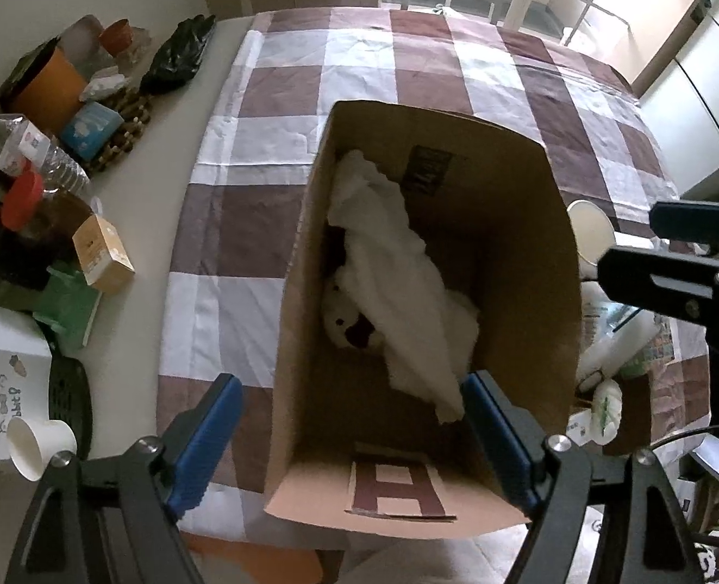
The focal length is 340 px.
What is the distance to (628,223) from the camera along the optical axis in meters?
0.358

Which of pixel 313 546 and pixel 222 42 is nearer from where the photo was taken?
pixel 313 546

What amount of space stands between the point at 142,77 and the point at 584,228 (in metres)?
0.678

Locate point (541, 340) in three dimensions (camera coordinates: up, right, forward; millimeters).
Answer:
(-31, 116, 190)

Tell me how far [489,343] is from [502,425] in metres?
0.187

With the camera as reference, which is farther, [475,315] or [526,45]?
[526,45]

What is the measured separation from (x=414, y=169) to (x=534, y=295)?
0.409ft

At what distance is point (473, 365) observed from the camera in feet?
0.895

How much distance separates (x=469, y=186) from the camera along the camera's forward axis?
24.0cm

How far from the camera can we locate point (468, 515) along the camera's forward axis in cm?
14.8

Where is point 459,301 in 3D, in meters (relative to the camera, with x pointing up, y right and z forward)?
(-0.008, 0.086, 0.278)

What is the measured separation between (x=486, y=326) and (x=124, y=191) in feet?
1.470

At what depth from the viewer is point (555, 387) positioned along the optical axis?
6.44 inches

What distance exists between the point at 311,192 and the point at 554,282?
6.09 inches

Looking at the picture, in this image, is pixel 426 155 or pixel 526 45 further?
pixel 526 45

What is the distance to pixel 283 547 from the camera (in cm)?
25.6

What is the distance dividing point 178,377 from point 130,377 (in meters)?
0.068

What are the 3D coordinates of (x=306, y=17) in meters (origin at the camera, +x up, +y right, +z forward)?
(0.468, -0.088, 0.423)

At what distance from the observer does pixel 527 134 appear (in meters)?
0.378

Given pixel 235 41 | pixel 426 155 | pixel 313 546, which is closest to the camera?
pixel 426 155

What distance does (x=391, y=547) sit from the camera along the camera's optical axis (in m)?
0.260

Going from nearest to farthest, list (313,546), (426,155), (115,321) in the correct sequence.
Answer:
(426,155) → (313,546) → (115,321)

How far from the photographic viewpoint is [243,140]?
35.5cm
